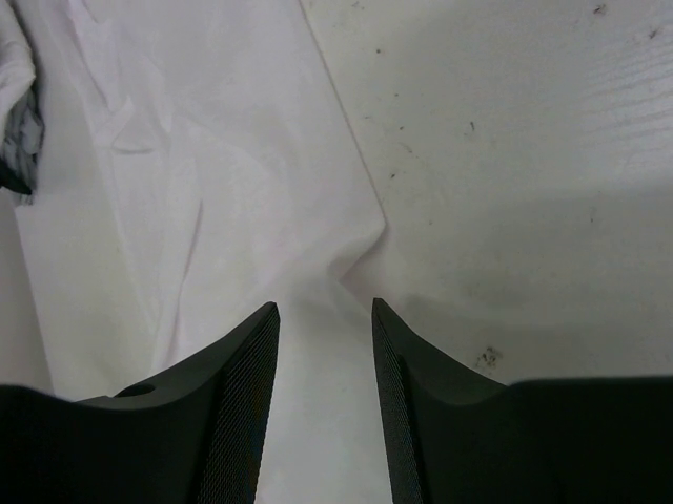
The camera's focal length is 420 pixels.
What's the approach-axis offset to the cloth located at [244, 202] from the fingertips? [cm] A rough figure will do. Format: JSON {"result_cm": 8}
Is the cloth located at [244, 202] right of the gripper or left of it? Format: JSON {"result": "left"}
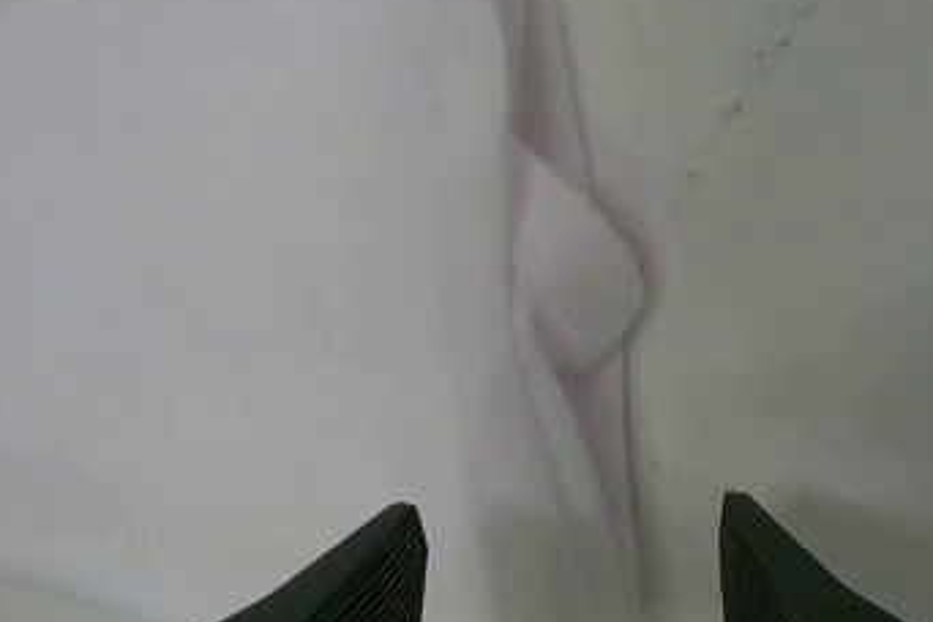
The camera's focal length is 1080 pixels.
What's the approach-axis offset to the cloth located at [208, 252] from the fingertips? [cm] A rough figure will do. Format: JSON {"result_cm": 10}
Is the cloth located at [208, 252] right of the gripper or left of it? Format: JSON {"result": "left"}
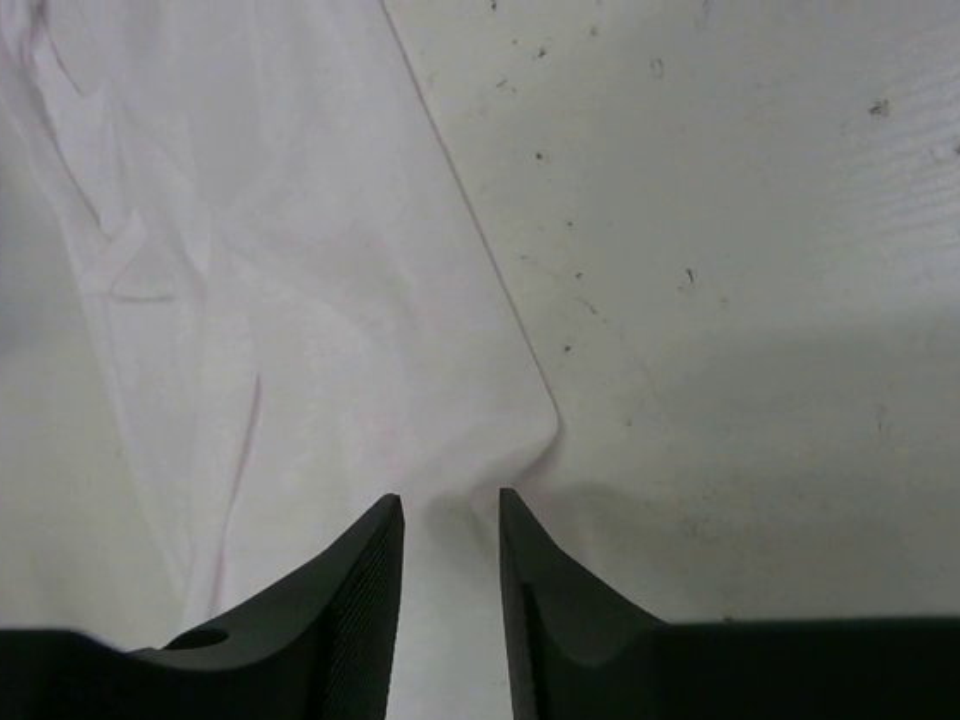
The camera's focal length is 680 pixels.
What's the approach-axis offset to the cloth located at [306, 334] from the fingertips? [cm] A rough figure will do. Format: JSON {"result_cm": 9}
Is the cloth located at [306, 334] right of the gripper or left of it? Format: JSON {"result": "left"}
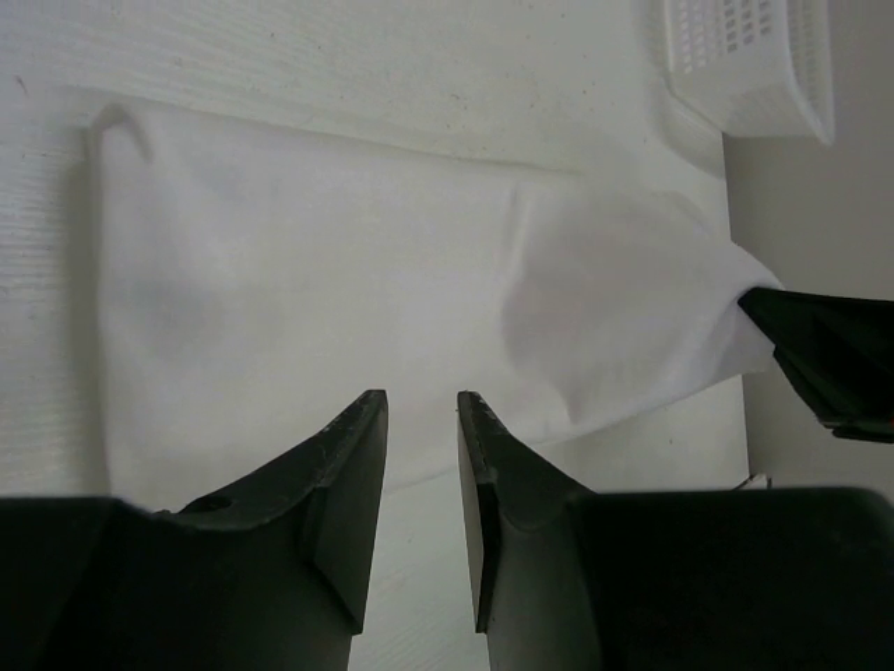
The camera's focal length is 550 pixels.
What's the approach-axis offset to the cloth located at [287, 271] from the fingertips? [cm] A rough figure will do. Format: JSON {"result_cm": 8}
Is the cloth located at [287, 271] right of the gripper or left of it? Format: JSON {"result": "left"}
